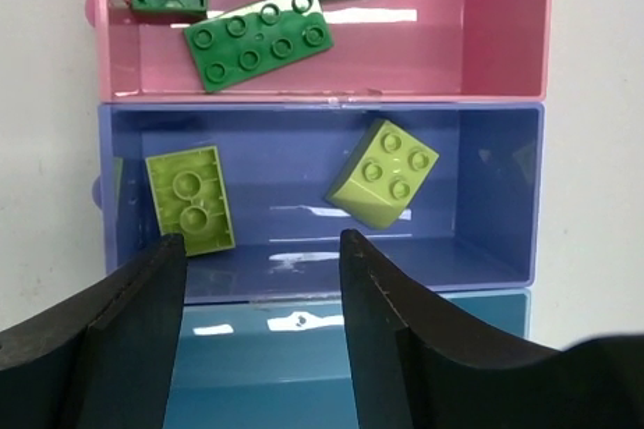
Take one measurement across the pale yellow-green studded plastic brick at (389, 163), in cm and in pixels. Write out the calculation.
Physical span ≈ 4.7 cm
Edge pixels: (355, 216), (409, 134)
Span in pixels = √((409 - 355)² + (216 - 134)²) = 98 px
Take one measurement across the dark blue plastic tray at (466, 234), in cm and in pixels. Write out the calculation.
Physical span ≈ 16.6 cm
Edge pixels: (102, 204), (537, 199)
Span in pixels = √((537 - 102)² + (204 - 199)²) = 435 px
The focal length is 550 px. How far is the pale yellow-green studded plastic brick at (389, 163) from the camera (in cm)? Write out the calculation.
Depth = focal length · physical span / span in pixels = 550 · 4.7 / 98 = 26.4 cm
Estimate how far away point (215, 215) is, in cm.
25.0
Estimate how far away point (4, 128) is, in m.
0.25
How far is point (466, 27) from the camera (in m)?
0.27
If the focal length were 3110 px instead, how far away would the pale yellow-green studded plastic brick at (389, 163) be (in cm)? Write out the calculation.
Depth = focal length · physical span / span in pixels = 3110 · 4.7 / 98 = 149.2 cm
